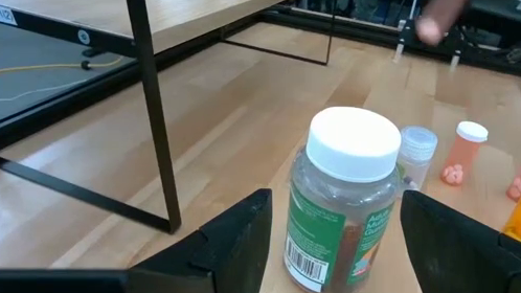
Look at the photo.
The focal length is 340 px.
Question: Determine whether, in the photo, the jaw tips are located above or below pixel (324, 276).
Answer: The jaw tips appear above pixel (324, 276) in the photo.

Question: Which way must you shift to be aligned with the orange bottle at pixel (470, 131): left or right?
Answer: Right, as far as I can tell.

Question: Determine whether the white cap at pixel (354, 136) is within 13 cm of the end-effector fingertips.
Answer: yes

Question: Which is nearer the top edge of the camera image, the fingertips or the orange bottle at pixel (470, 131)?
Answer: The orange bottle at pixel (470, 131) is closer to the top edge than the fingertips.

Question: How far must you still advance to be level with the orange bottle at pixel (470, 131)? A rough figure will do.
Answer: About 8 in.

